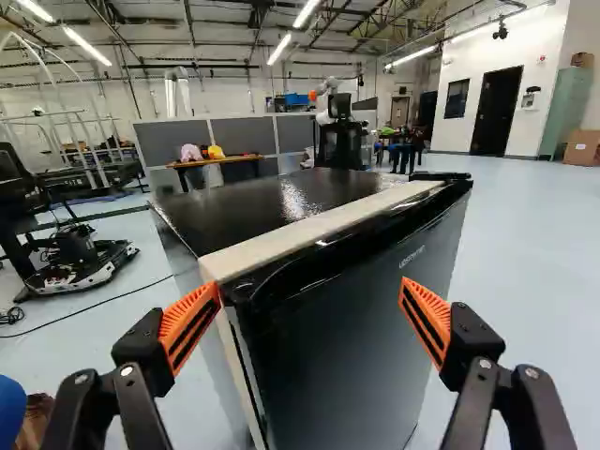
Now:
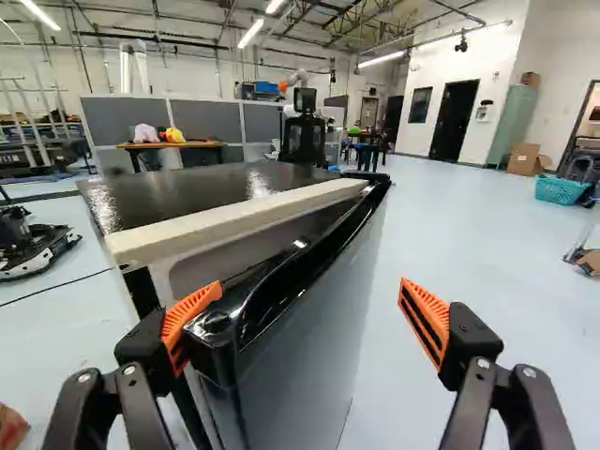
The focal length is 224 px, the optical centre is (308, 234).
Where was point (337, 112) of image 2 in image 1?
[368, 114]
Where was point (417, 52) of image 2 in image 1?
[450, 45]
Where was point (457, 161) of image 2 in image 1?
[503, 155]
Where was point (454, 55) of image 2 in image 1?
[492, 43]
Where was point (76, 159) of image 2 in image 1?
[130, 180]
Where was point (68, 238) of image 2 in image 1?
[128, 252]
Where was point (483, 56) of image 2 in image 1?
[525, 41]
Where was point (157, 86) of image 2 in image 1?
[197, 109]
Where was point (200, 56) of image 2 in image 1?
[233, 77]
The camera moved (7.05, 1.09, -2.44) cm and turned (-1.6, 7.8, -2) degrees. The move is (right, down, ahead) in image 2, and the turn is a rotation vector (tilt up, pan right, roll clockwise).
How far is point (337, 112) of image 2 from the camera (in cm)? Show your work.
In image 1: (368, 114)
Lens distortion: small
Without the rotation = (368, 114) rotated by (1.6, -7.8, 2) degrees = (341, 111)
Disparity in x = 341 − 337 = 4 px, too small to triangulate
Depth by eye ≈ 379.3 cm
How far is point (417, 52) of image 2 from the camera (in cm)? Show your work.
In image 1: (450, 45)
Lens distortion: small
Without the rotation = (450, 45) rotated by (1.6, -7.8, 2) degrees = (419, 53)
Disparity in x = 419 − 417 = 2 px, too small to triangulate
Depth by eye ≈ 624.4 cm
